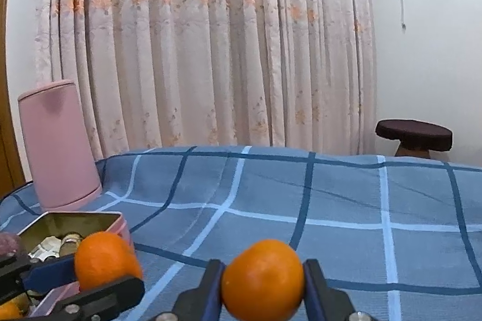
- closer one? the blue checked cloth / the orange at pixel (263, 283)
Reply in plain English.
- The nearer one is the orange.
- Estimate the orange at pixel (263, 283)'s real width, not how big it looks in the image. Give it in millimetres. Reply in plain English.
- 35 millimeters or so.
